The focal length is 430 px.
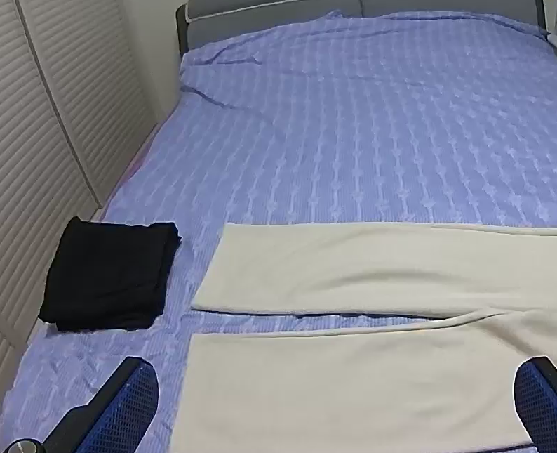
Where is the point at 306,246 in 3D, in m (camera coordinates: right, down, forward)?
(0.056, 0.041, 0.872)

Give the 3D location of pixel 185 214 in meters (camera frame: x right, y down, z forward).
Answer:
(-0.231, -0.030, 1.060)

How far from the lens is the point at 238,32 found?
79.00 inches

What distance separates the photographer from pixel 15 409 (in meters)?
0.696

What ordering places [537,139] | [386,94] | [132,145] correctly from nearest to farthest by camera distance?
[537,139]
[386,94]
[132,145]

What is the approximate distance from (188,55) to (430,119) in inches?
46.97

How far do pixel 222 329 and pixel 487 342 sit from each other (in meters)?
0.452

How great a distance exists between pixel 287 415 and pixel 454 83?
1242 mm

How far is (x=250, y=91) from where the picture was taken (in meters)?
1.562

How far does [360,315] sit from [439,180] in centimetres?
42.3

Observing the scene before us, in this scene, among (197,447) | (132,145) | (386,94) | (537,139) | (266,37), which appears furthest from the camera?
(132,145)

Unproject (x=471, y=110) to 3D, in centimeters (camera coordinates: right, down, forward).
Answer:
(58.0, -36.0, 119.8)

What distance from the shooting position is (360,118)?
1.255 m

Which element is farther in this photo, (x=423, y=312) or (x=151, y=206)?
(x=151, y=206)

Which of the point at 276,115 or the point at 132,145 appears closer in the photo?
the point at 276,115

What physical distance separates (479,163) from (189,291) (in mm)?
747

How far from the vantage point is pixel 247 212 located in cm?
101.3

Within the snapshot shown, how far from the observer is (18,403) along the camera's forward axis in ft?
2.321

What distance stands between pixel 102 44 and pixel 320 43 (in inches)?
52.24

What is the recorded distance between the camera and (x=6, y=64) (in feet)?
4.908

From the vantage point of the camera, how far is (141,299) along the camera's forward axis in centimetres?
80.6

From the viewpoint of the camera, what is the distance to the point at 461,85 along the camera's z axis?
133.6 centimetres

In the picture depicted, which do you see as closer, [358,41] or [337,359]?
[337,359]
